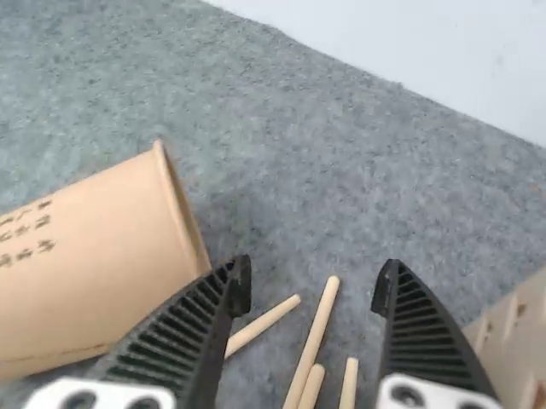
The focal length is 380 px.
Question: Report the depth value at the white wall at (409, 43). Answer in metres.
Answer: 0.245 m

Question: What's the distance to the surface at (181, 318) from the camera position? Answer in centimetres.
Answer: 10.0 cm

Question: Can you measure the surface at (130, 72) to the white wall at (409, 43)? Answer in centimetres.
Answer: 18.5 cm

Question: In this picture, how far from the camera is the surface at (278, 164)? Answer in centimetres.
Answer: 22.4 cm

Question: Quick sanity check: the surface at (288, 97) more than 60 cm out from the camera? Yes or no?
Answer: No

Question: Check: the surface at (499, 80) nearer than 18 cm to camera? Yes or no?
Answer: No

